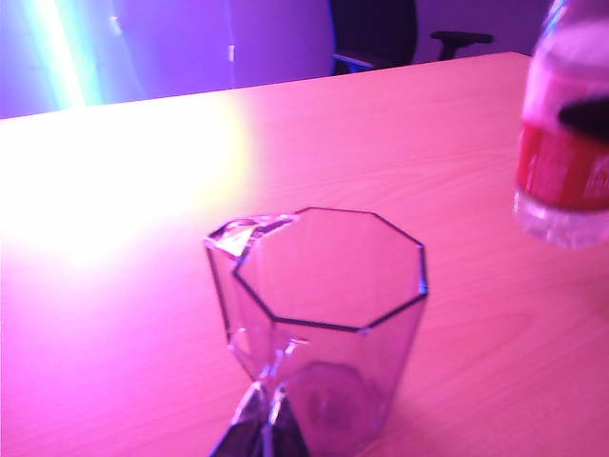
### Please tell me whether the chair at (373, 32) or the bottle at (570, 162) is farther from the camera.
chair

### please estimate depth for the surface at (390, 49)
Measure in inches. Roughly is fine. Number only.
65

### If I'm looking through this camera, how far away is the mug at (328, 305), in inches? Roughly is fine. Number only.
9

### Estimate the camera's range to the surface at (499, 298). Measure in inches. Roughly is fine. Number only.
12

### Distance of the surface at (357, 290) from camera < 15 inches?
Yes.

### How much distance separates the camera from the surface at (167, 374), in inches? Roughly is fine. Number only.
10

### Calculate the distance from the bottle at (570, 162) to the chair at (373, 32). Measure in inches. Roughly is fine. Number only.
59

